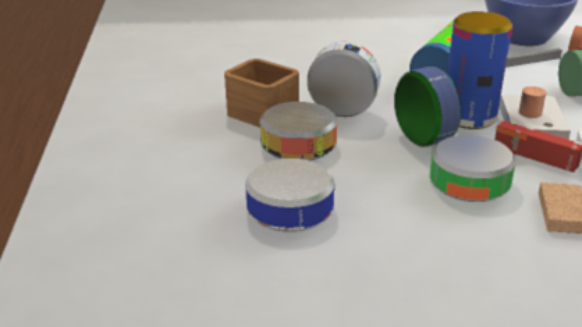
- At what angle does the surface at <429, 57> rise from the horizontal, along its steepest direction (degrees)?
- about 90 deg
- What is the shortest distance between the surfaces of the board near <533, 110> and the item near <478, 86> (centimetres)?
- about 0.8 centimeters
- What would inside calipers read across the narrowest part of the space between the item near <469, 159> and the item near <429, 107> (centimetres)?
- about 1.3 centimeters
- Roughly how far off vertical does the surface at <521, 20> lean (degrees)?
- about 21 deg
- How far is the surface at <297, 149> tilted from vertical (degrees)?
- about 0 deg
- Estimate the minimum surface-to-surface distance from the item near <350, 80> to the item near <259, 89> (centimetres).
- about 0.9 centimeters
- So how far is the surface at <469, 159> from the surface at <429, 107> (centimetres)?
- about 8.3 centimeters
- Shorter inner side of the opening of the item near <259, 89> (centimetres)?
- about 5.1 centimeters
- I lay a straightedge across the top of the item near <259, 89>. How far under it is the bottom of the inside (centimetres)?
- about 4.7 centimeters
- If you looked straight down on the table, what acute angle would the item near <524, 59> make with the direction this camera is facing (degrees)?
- about 70 deg
